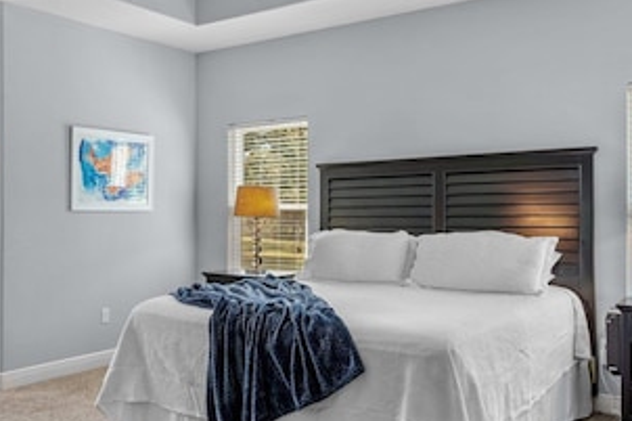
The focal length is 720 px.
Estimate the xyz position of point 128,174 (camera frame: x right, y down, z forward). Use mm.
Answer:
(-1527, -294, 5901)

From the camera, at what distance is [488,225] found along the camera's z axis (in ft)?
15.7

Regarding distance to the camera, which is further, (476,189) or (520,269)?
(476,189)

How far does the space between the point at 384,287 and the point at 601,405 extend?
147 cm

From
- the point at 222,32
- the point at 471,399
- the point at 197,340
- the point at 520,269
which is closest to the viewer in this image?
the point at 471,399

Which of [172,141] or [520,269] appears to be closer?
[520,269]

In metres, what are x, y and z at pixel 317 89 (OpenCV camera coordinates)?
(0.01, -0.97, 5.76)

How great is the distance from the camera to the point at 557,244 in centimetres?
450

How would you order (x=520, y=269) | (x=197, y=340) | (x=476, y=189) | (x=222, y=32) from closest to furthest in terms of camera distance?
1. (x=197, y=340)
2. (x=520, y=269)
3. (x=476, y=189)
4. (x=222, y=32)

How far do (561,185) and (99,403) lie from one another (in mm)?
2987

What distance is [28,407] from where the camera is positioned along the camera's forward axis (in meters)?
4.57

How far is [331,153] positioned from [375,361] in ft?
9.45

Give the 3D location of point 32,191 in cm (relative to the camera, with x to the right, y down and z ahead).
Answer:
(-204, -14, 522)

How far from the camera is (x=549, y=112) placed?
462cm

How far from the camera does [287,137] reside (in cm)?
602

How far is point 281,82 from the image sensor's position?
19.6 feet

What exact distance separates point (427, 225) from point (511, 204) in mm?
620

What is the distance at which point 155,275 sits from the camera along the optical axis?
20.3 ft

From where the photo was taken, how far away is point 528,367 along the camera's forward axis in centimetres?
338

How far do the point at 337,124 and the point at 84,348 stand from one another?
103 inches

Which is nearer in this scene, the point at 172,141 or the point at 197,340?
the point at 197,340

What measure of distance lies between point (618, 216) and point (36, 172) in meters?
3.96

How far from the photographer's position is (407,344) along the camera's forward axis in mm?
2930
